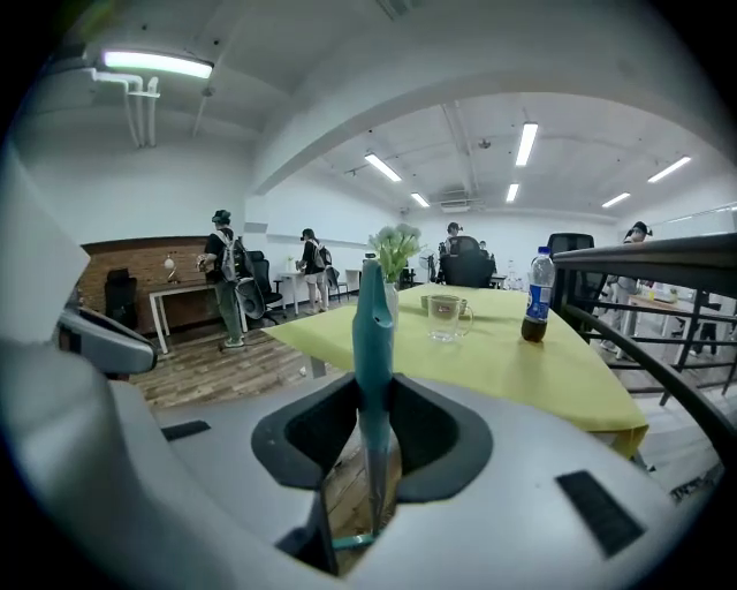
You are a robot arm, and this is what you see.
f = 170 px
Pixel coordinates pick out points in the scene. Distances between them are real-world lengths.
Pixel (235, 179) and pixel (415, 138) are 3.71 metres apart.
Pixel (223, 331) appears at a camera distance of 2.27 metres.
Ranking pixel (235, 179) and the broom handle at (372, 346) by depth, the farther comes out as pixel (235, 179).
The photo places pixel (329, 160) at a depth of 3.56 metres.
